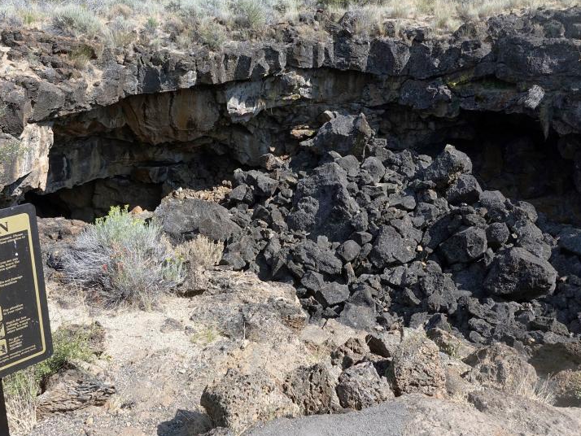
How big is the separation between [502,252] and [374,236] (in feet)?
6.59

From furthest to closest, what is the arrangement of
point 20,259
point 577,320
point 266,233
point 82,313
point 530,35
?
point 530,35 → point 266,233 → point 577,320 → point 82,313 → point 20,259

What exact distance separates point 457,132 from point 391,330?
7118 millimetres

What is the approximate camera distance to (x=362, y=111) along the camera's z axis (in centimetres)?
1359

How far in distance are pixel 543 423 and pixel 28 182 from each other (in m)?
8.87

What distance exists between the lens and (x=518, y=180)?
43.2ft

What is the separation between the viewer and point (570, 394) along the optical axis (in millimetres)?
5363

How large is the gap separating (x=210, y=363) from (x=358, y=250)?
4.60 meters

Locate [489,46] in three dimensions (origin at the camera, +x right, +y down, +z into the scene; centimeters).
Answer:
(419, -361, 1243)

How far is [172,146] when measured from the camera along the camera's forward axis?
537 inches

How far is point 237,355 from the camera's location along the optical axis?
5401mm

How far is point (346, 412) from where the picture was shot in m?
4.09

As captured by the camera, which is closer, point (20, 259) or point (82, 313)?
point (20, 259)

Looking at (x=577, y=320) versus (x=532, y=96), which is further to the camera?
(x=532, y=96)

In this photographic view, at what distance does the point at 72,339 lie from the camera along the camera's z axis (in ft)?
16.9

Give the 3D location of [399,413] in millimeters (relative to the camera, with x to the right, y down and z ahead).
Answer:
(751, 1358, 4027)

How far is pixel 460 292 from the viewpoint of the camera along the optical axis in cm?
893

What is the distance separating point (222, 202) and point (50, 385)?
751cm

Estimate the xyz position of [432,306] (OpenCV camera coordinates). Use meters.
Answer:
(2.10, 1.31, 8.65)

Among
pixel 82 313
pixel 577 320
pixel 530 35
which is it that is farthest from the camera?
pixel 530 35

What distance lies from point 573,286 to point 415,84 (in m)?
6.00

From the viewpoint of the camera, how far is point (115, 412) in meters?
4.54

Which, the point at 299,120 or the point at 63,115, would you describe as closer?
the point at 63,115
